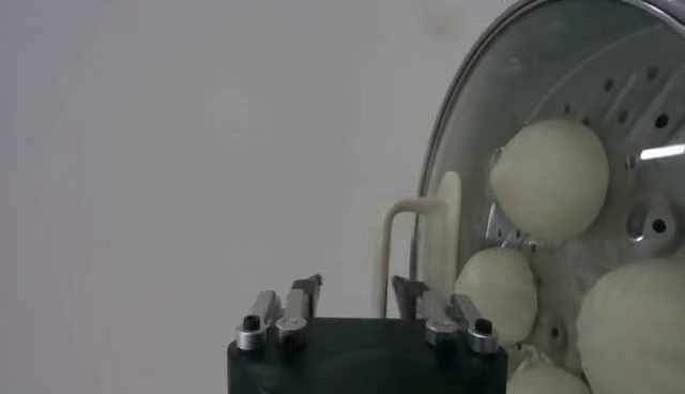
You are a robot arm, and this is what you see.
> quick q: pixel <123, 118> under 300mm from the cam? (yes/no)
no
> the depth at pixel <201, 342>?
19.8in.
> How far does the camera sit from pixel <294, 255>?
Around 20.4in.
